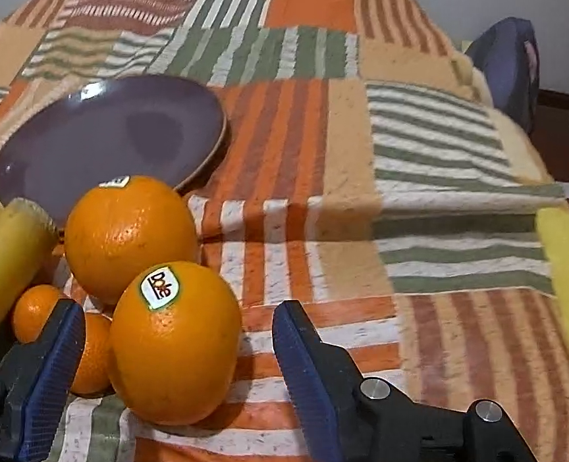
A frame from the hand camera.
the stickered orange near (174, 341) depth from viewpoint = 12.6 centimetres
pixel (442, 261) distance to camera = 22.3 centimetres
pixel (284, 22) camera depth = 45.0 centimetres
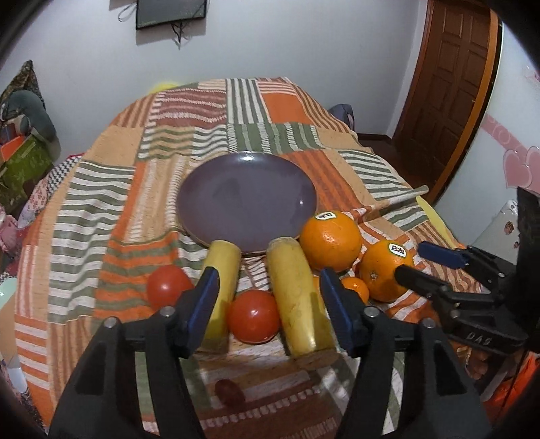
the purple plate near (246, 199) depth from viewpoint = 29.1 centimetres
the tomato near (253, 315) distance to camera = 14.8 centimetres
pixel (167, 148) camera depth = 36.9 centimetres
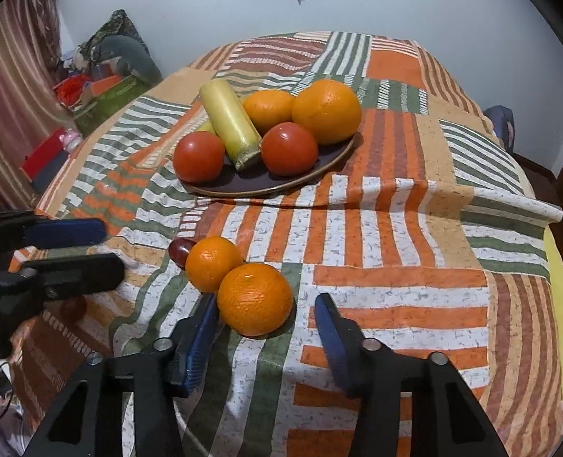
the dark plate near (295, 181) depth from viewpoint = 17.7 centimetres
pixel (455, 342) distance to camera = 9.2 centimetres
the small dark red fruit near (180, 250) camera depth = 14.8 centimetres
